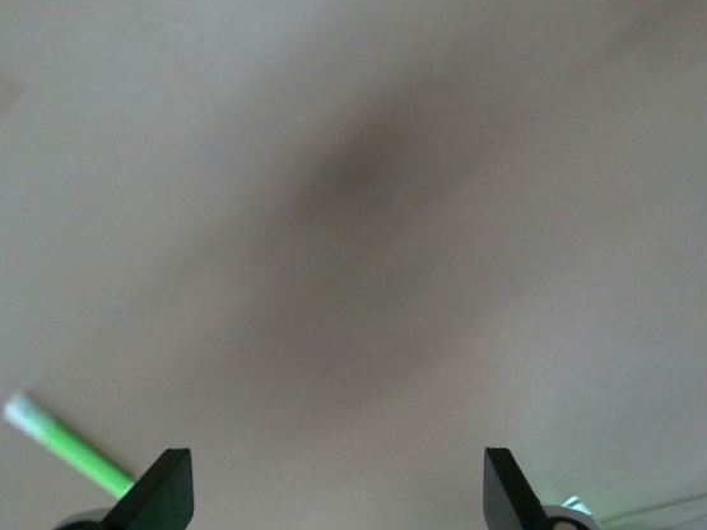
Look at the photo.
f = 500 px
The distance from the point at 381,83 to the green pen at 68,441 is 0.384 metres.
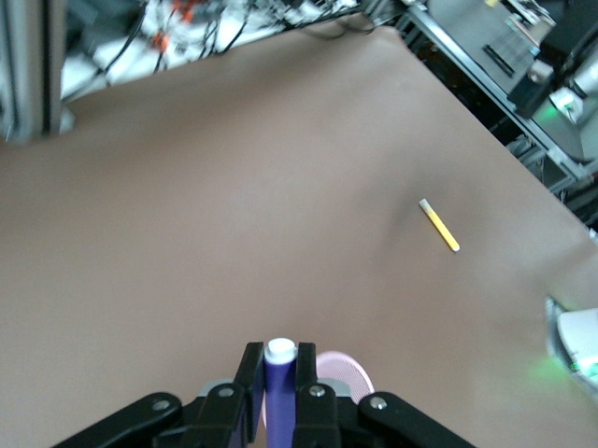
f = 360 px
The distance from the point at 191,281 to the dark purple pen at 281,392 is 0.320 metres.
